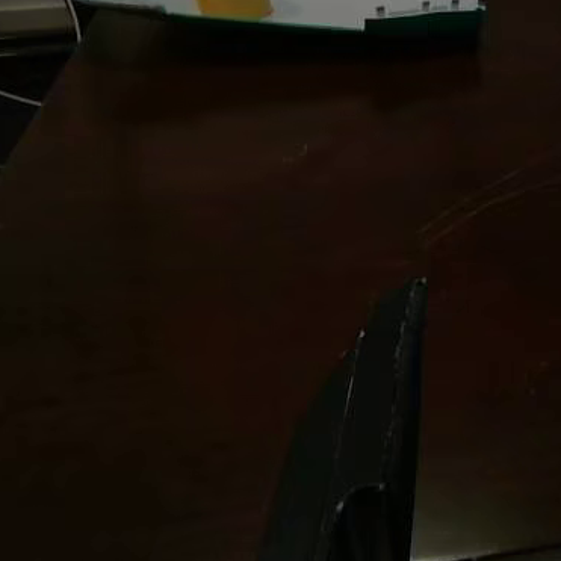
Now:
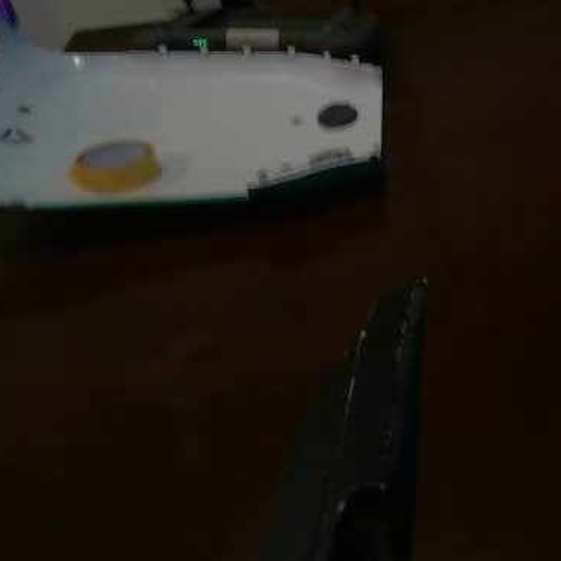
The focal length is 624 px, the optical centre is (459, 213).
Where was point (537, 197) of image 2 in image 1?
out of view
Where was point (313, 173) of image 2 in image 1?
[426, 13]
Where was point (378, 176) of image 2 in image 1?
[474, 36]
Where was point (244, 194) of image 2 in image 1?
[359, 26]
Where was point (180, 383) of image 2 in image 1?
[307, 171]
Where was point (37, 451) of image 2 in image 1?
[187, 206]
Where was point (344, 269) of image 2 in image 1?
[448, 104]
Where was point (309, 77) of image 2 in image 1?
out of view
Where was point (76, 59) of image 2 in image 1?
out of view
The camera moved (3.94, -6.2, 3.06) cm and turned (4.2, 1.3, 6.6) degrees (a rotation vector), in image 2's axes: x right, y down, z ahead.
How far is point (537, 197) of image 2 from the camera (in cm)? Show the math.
Match in image 1: out of view, so can't triangulate
Depth by eye ≈ 35.6 cm
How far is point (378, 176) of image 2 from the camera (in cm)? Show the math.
Match in image 1: (474, 36)
Lens distortion: small
Without the rotation = (474, 36) rotated by (-4.2, -1.3, -6.6) degrees = (442, 85)
Parallax in y = 85 - 176 = -91 px
Pixels from centre = 85 - 213 = -128 px
Depth = (focal length · move down - pixels from centre · move ahead) / parallax = (624 · (-6.2) - (-128) · 3.06) / (-91) = (-3868.8 - (-391.68)) / (-91) = -3477.12 / (-91) = 38.2 cm
